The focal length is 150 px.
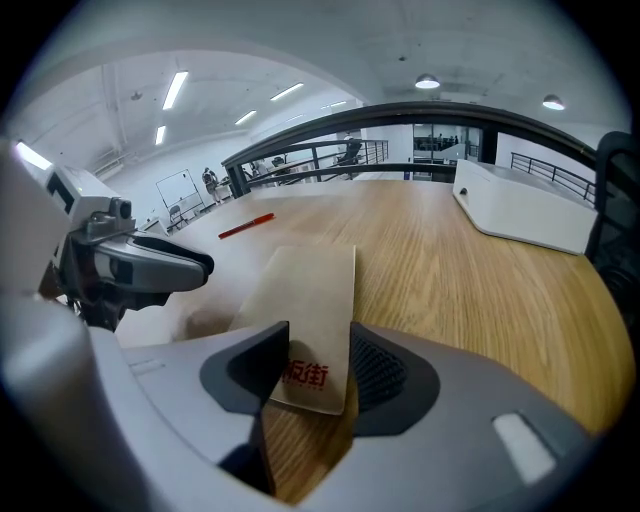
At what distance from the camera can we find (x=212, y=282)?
0.19m

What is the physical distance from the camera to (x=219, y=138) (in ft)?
13.79

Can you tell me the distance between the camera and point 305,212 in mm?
334

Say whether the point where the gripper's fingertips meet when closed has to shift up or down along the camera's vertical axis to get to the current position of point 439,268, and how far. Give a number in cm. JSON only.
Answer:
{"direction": "up", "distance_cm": 3.3}

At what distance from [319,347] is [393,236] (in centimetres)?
16.5

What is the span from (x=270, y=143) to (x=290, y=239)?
771 mm

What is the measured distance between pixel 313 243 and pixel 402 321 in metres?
0.15

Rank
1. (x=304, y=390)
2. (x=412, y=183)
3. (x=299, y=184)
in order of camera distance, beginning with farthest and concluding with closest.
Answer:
(x=299, y=184) → (x=412, y=183) → (x=304, y=390)

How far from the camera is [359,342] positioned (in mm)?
81

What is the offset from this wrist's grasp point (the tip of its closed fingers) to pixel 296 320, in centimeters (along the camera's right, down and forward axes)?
(-1.5, 1.0, 2.0)

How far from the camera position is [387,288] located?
13.3cm

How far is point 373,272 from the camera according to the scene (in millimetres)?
153

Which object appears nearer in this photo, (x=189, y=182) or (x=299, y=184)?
(x=299, y=184)

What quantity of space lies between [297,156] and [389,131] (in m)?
3.75

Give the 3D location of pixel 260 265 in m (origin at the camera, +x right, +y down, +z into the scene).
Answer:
(-0.084, 0.022, 0.202)

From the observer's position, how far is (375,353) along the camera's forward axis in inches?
2.62

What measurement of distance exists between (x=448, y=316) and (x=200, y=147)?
668.8cm

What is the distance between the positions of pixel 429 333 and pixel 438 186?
0.42 meters

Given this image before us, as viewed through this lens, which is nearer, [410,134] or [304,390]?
[304,390]

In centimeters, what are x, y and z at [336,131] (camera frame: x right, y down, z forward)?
(6.7, -49.9, 54.1)

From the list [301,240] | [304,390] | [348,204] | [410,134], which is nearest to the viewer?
[304,390]

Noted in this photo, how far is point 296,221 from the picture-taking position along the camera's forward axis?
300 millimetres

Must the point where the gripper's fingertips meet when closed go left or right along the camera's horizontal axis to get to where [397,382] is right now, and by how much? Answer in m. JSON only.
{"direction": "right", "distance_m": 0.041}

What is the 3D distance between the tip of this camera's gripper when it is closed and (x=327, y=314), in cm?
1.9

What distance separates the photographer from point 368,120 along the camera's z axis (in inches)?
17.72

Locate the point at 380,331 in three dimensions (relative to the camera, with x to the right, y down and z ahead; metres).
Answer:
(0.035, 0.047, 0.078)

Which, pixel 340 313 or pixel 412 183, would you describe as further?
pixel 412 183
